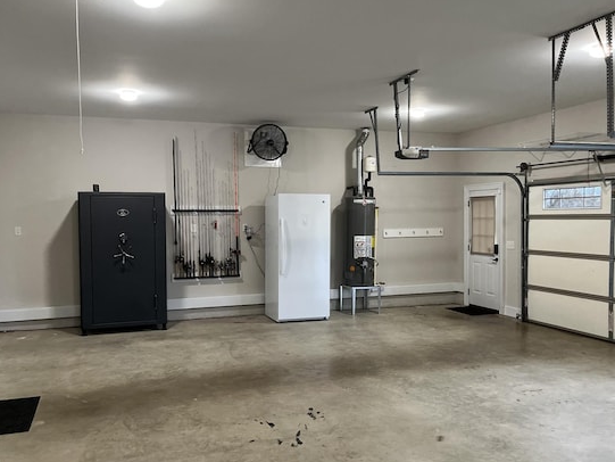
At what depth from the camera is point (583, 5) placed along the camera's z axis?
3.32m

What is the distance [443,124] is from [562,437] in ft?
17.2

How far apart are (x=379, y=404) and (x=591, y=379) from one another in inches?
83.3

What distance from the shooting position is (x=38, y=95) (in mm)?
5584

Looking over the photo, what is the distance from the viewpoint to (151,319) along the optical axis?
6569 millimetres

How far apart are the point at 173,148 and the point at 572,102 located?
520 centimetres

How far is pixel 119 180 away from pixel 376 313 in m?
4.19

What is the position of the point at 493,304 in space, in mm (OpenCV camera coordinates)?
(2868, 1130, 7777)

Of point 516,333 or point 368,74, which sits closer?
point 368,74

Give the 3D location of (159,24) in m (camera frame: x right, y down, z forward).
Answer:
(-1.04, -1.45, 3.58)

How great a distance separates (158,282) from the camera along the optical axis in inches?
259

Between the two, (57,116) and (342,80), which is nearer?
(342,80)

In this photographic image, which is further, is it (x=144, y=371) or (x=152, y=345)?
(x=152, y=345)

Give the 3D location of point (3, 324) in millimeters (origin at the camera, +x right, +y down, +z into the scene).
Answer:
(-3935, 1217, 6526)

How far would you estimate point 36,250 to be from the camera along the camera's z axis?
21.8 ft

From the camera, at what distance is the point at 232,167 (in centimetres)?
742

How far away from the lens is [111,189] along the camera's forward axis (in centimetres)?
690

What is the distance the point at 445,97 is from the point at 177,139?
3.67 m

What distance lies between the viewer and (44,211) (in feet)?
21.9

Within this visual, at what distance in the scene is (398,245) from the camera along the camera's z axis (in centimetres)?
831

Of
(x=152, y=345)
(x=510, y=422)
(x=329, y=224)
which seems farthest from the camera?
(x=329, y=224)

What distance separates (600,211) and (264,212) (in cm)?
441

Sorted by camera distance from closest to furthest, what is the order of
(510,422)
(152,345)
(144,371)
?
(510,422), (144,371), (152,345)
